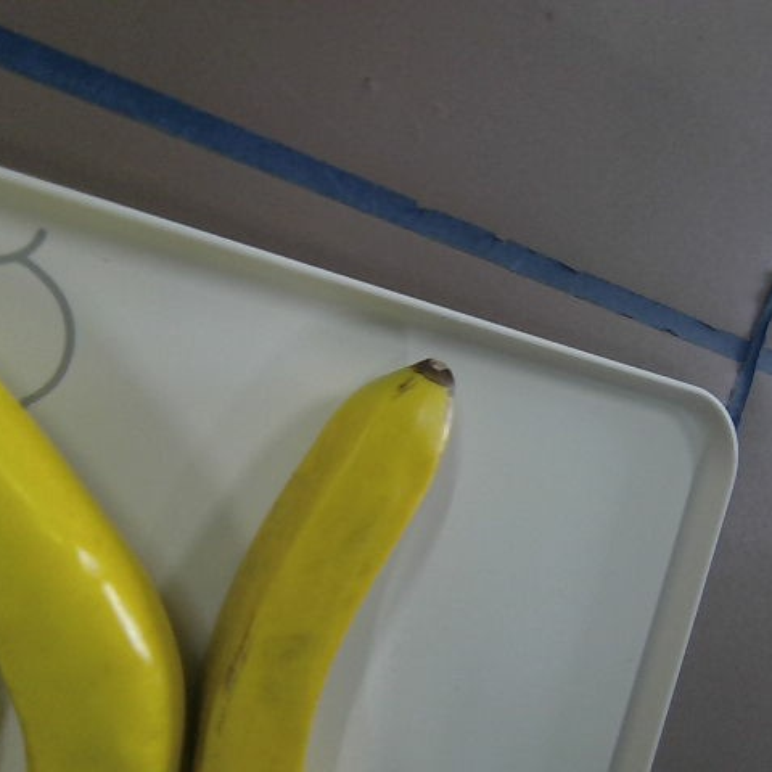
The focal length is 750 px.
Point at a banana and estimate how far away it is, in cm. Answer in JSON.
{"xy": [349, 499], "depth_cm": 21.4}
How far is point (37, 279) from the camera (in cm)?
20.1
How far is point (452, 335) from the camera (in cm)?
25.7
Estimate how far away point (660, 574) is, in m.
0.315
